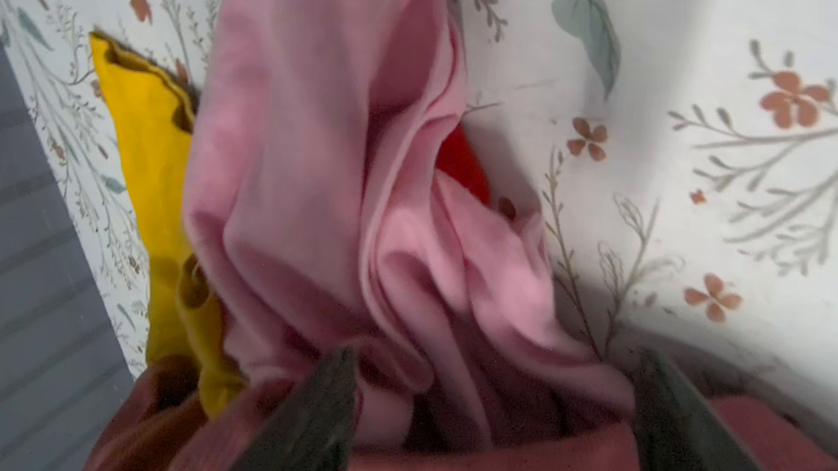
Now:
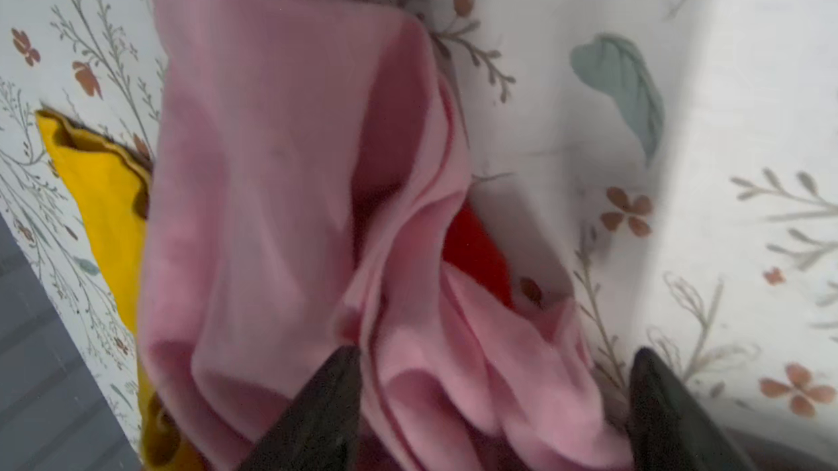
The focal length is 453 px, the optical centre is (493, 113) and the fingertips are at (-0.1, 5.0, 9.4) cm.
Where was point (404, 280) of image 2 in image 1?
[408, 175]
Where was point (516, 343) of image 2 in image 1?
[489, 232]
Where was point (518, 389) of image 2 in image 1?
[487, 272]
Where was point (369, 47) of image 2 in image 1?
out of view
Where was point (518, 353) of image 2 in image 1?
[489, 239]
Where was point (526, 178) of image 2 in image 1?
[510, 107]
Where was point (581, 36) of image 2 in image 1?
out of view
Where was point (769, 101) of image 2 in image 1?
[699, 49]
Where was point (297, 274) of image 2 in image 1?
[323, 151]
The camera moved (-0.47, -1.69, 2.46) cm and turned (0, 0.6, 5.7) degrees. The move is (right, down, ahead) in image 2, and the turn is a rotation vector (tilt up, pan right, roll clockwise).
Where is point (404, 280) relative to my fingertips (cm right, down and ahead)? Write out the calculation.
Same point in image 1: (408, 175)
Lens distortion: small
Corrected for the turn = (408, 175) rotated by (0, -0.6, -5.7) degrees = (410, 184)
Disparity in y = 184 - 280 = -96 px
Pixels from centre = 184 - 113 = 71 px
Depth = (focal length * move down - pixels from centre * move ahead) / disparity = (453 * (-1.69) - 71 * 2.46) / (-96) = (-765.57 - 174.66) / (-96) = -940.23 / (-96) = 9.8 cm
Right of the camera ~ -1.9 cm
Down from the camera ~ 3.4 cm
From the fingertips = (right, down, depth) - fingertips = (-1.9, 3.4, 9.8) - (-0.1, 5.0, 9.4) = (-1.8, -1.6, 0.4) cm
Between the fingers? maybe
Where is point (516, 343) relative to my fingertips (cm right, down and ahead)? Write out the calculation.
Same point in image 1: (489, 232)
Lens distortion: small
Corrected for the turn = (489, 232) rotated by (0, -0.6, -5.7) degrees = (496, 232)
Disparity in y = 232 - 343 = -111 px
Pixels from centre = 232 - 113 = 119 px
Depth = (focal length * move down - pixels from centre * move ahead) / disparity = (453 * (-1.69) - 119 * 2.46) / (-111) = (-765.57 - 292.74) / (-111) = -1058.31 / (-111) = 9.5 cm
Right of the camera ~ 0.5 cm
Down from the camera ~ 4.6 cm
From the fingertips = (right, down, depth) - fingertips = (0.5, 4.6, 9.5) - (-0.1, 5.0, 9.4) = (0.6, -0.4, 0.1) cm
Between the fingers? yes
